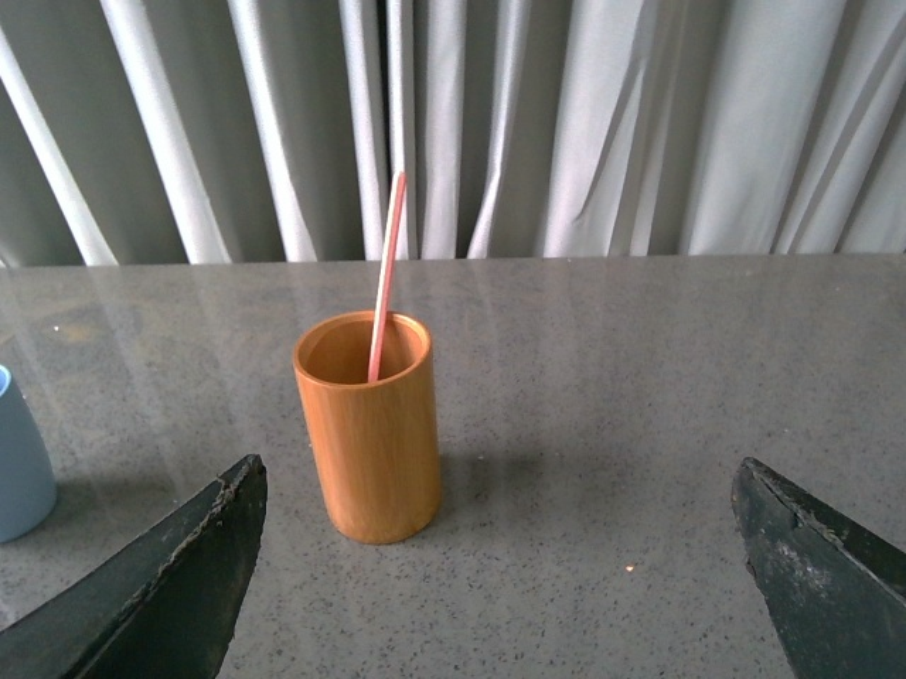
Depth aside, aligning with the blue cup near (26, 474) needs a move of 28.8 centimeters to the left and 18.6 centimeters down.
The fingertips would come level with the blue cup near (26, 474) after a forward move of 19.7 centimeters.
